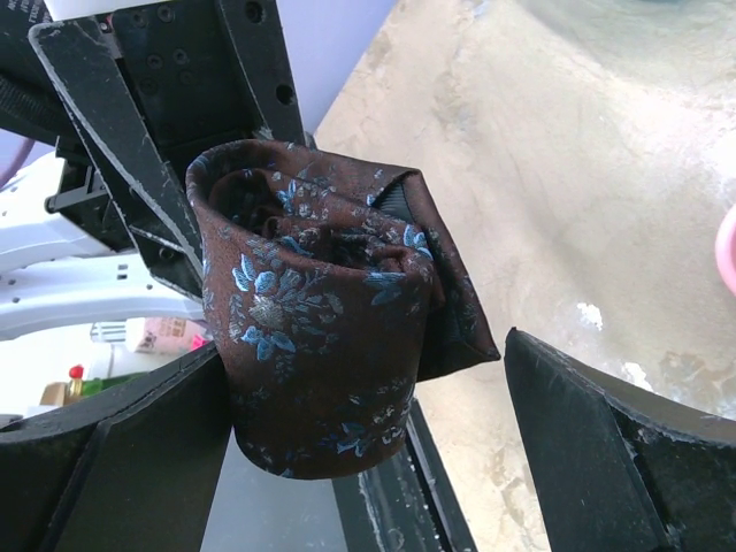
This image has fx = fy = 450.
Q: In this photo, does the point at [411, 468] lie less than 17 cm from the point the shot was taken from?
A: no
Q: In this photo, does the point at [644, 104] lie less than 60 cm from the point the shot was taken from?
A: yes
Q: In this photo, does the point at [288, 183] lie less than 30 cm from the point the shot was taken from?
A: yes
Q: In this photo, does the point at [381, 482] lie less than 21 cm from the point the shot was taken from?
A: no
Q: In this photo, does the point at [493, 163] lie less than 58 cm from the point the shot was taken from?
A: yes
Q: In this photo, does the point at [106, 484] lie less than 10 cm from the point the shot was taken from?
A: yes
